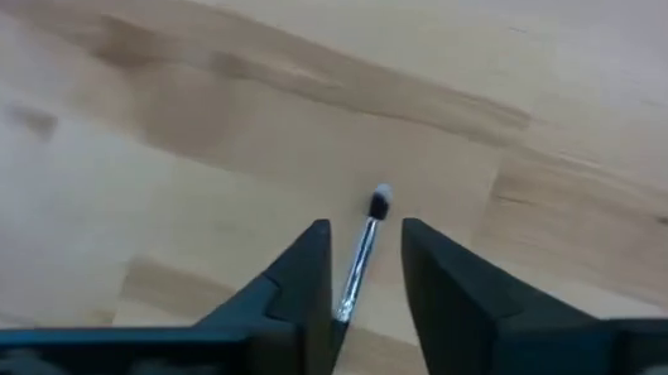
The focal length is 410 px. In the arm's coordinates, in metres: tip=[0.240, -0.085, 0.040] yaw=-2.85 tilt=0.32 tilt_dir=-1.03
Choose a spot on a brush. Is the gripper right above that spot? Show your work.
Brush: pixel (363, 255)
Spot straight below the gripper: (372, 209)
Offset right in the image ≈ -0.004 m
Offset up in the image ≈ -0.019 m
Image right, in the arm's axes = (cos(yaw), sin(yaw)) = (cos(-2.85), sin(-2.85)) = (-0.958, -0.287)
Image up, in the arm's axes = (-sin(yaw), cos(yaw)) = (0.287, -0.958)
Move = offset right * image right + offset up * image up = -0.004 * (-0.958, -0.287) + (-0.019) * (0.287, -0.958) = (-0.002, 0.019) m
Goal = tip + move = (0.240, -0.085) + (-0.002, 0.019) = (0.238, -0.066) m
Distance to move = sqrt((-0.002)^2 + 0.019^2) = 0.019 m
Lined up (within 0.02 m)? 0.019 < 0.02, so yes
